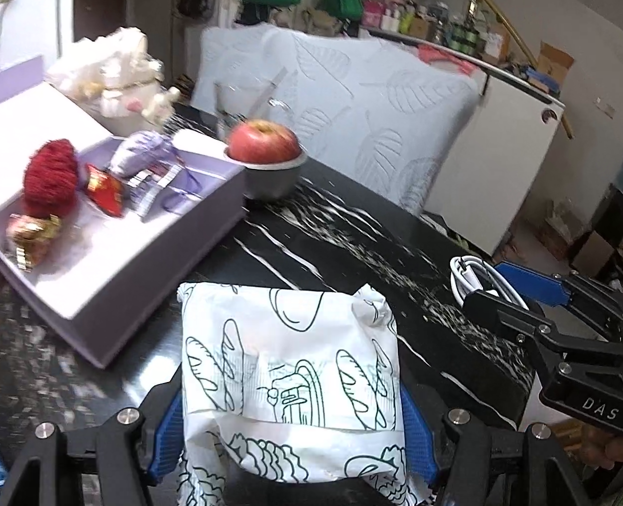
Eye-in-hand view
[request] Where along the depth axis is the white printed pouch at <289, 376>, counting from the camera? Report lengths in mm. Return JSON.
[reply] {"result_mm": 86}
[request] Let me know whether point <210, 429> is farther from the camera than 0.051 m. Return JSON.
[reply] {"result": true}
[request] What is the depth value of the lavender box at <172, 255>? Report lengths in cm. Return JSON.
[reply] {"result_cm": 22.6}
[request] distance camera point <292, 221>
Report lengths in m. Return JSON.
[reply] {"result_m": 0.329}
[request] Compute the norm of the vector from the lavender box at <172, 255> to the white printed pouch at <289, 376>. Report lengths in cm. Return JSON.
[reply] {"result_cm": 17.7}
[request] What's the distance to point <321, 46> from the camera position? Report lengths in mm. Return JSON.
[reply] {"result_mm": 524}
